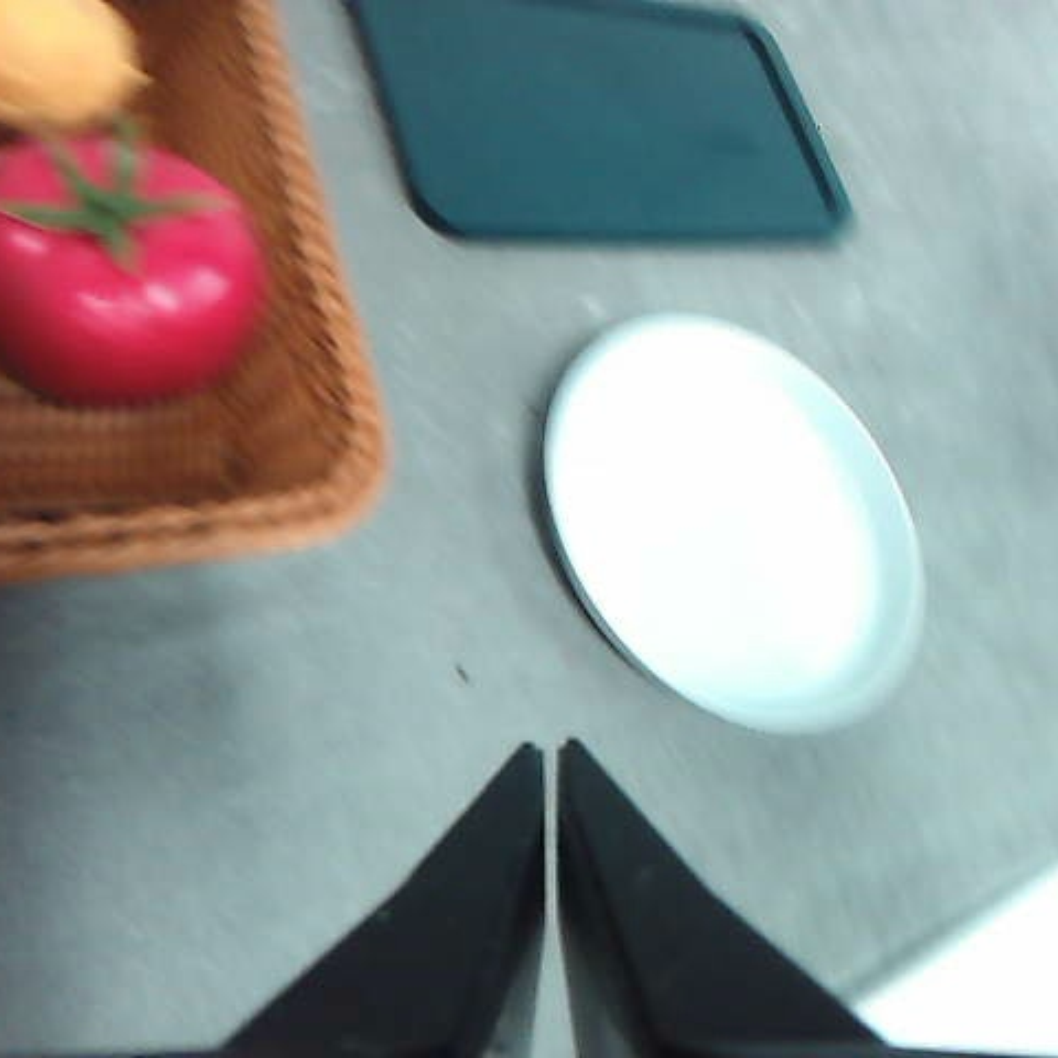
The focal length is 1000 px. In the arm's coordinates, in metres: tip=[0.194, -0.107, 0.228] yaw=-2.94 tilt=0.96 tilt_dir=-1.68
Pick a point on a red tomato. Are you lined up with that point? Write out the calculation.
Red tomato: pixel (106, 294)
Spot straight below the gripper: (263, 975)
Gap right in the image ≈ -0.079 m
Gap up in the image ≈ 0.154 m
Image right, in the arm's axes = (cos(yaw), sin(yaw)) = (cos(-2.94), sin(-2.94)) = (-0.980, -0.200)
Image up, in the arm's axes = (-sin(yaw), cos(yaw)) = (0.200, -0.980)
Move = gap right * image right + gap up * image up = -0.079 * (-0.980, -0.200) + 0.154 * (0.200, -0.980) = (0.108, -0.135) m
Target = tip + move = (0.194, -0.107) + (0.108, -0.135) = (0.302, -0.242) m
Distance to move = sqrt(0.108^2 + (-0.135)^2) = 0.173 m
Lined up (within 0.02 m)? 0.173 >= 0.02, so no
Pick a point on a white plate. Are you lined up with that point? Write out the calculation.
White plate: pixel (735, 519)
Spot straight below the gripper: (263, 975)
Gap right in the image ≈ 0.173 m
Gap up in the image ≈ 0.189 m
Image right, in the arm's axes = (cos(yaw), sin(yaw)) = (cos(-2.94), sin(-2.94)) = (-0.980, -0.200)
Image up, in the arm's axes = (-sin(yaw), cos(yaw)) = (0.200, -0.980)
Move = gap right * image right + gap up * image up = 0.173 * (-0.980, -0.200) + 0.189 * (0.200, -0.980) = (-0.132, -0.220) m
Target = tip + move = (0.194, -0.107) + (-0.132, -0.220) = (0.062, -0.327) m
Distance to move = sqrt((-0.132)^2 + (-0.220)^2) = 0.257 m
Lined up (within 0.02 m)? 0.257 >= 0.02, so no
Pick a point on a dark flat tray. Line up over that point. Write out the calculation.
Dark flat tray: pixel (602, 115)
Spot straight below the gripper: (263, 975)
Gap right in the image ≈ 0.105 m
Gap up in the image ≈ 0.399 m
Image right, in the arm's axes = (cos(yaw), sin(yaw)) = (cos(-2.94), sin(-2.94)) = (-0.980, -0.200)
Image up, in the arm's axes = (-sin(yaw), cos(yaw)) = (0.200, -0.980)
Move = gap right * image right + gap up * image up = 0.105 * (-0.980, -0.200) + 0.399 * (0.200, -0.980) = (-0.023, -0.412) m
Target = tip + move = (0.194, -0.107) + (-0.023, -0.412) = (0.171, -0.519) m
Distance to move = sqrt((-0.023)^2 + (-0.412)^2) = 0.413 m
Lined up to begin with (within 0.02 m)? 0.413 >= 0.02, so no
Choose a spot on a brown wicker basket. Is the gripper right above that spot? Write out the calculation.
Brown wicker basket: pixel (305, 375)
Spot straight below the gripper: (263, 975)
Gap right in the image ≈ -0.022 m (measured parallel to the ground, though from here the point appears right of the landing spot)
Gap up in the image ≈ 0.167 m
Image right, in the arm's axes = (cos(yaw), sin(yaw)) = (cos(-2.94), sin(-2.94)) = (-0.980, -0.200)
Image up, in the arm's axes = (-sin(yaw), cos(yaw)) = (0.200, -0.980)
Move = gap right * image right + gap up * image up = -0.022 * (-0.980, -0.200) + 0.167 * (0.200, -0.980) = (0.055, -0.159) m
Target = tip + move = (0.194, -0.107) + (0.055, -0.159) = (0.249, -0.266) m
Distance to move = sqrt(0.055^2 + (-0.159)^2) = 0.168 m
Lined up (within 0.02 m)? 0.168 >= 0.02, so no
